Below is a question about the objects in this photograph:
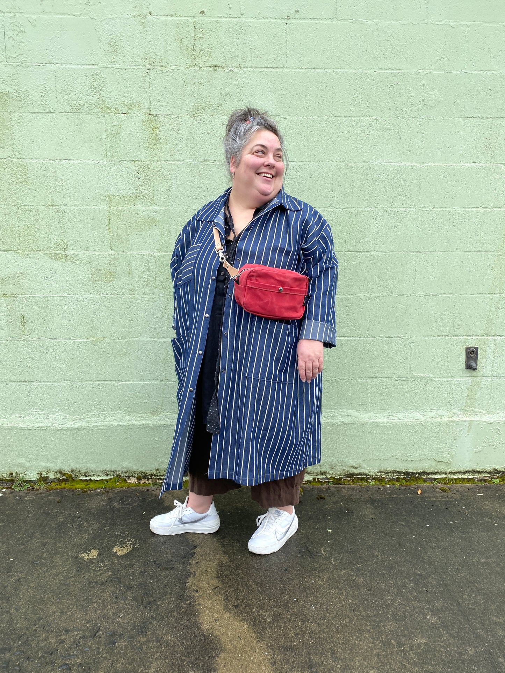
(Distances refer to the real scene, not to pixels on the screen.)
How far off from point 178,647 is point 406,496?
1558 millimetres

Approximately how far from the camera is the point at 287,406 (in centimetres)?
208

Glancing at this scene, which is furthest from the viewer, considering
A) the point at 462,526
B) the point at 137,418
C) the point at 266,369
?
the point at 137,418

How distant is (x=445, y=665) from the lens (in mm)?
1639

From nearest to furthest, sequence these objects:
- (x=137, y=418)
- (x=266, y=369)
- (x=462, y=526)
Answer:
1. (x=266, y=369)
2. (x=462, y=526)
3. (x=137, y=418)

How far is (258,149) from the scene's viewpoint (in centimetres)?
200

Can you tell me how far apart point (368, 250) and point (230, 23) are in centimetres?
140

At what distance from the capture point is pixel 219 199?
219 cm

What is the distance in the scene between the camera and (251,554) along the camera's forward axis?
2230 mm

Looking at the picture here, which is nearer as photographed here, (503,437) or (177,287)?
(177,287)

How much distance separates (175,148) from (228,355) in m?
1.28

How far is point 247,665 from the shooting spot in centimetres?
165

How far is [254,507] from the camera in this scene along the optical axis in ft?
8.59

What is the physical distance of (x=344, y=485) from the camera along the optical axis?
112 inches

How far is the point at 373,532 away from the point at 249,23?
8.88 feet

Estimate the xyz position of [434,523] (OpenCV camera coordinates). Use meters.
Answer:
(0.96, 0.98, 2.46)

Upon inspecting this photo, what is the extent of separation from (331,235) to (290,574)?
5.02 ft

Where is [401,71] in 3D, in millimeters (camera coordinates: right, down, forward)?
(801, -1426, 2516)

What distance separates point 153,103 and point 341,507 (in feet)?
8.00

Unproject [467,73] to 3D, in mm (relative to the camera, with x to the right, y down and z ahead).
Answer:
(1159, -1418, 2527)

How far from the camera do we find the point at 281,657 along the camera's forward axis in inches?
66.1

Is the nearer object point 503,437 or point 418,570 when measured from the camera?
point 418,570
